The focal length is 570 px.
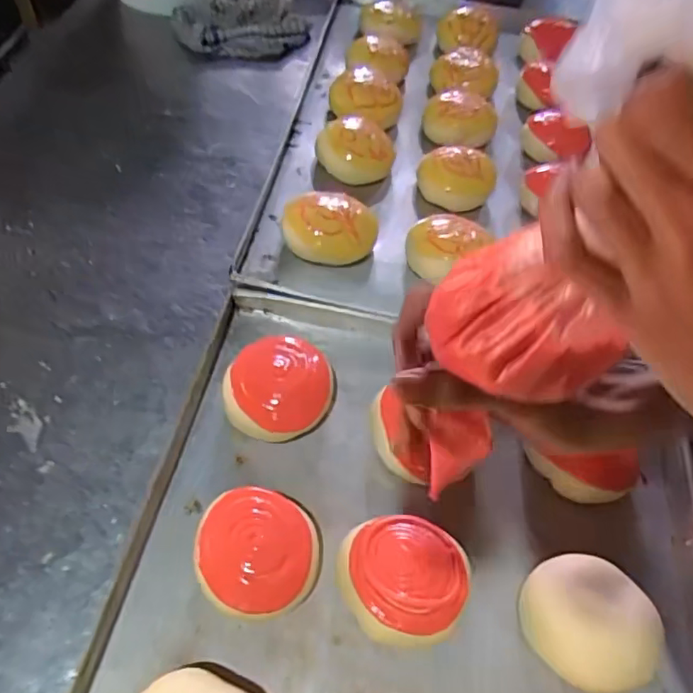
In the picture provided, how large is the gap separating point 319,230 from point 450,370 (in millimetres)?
349

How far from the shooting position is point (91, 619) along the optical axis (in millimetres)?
423

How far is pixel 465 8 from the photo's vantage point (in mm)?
908

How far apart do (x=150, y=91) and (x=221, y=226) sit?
0.931ft

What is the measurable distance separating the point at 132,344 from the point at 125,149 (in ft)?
1.027

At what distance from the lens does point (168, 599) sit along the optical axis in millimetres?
428

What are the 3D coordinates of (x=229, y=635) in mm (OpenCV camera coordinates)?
(-86, 212, 417)

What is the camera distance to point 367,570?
0.400m

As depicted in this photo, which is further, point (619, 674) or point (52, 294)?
point (52, 294)

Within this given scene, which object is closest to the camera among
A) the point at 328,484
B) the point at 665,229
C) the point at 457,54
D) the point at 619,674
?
the point at 665,229

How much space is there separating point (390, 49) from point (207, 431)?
63.9 centimetres

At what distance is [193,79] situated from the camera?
2.594 ft

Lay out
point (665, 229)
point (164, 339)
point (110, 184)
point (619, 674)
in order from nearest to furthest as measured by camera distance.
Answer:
1. point (665, 229)
2. point (619, 674)
3. point (164, 339)
4. point (110, 184)

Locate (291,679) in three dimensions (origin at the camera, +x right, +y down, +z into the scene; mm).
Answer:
(-39, 238, 405)

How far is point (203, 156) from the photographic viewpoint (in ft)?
2.314

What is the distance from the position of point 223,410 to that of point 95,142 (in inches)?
17.40

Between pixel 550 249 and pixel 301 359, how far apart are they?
1.086 feet

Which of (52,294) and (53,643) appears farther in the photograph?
(52,294)

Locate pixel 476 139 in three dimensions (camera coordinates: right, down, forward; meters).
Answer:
(0.173, -0.276, 0.755)

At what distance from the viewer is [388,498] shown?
0.474m

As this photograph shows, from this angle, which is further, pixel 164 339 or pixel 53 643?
pixel 164 339

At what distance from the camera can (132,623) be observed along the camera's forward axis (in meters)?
0.415

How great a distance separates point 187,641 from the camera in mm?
413
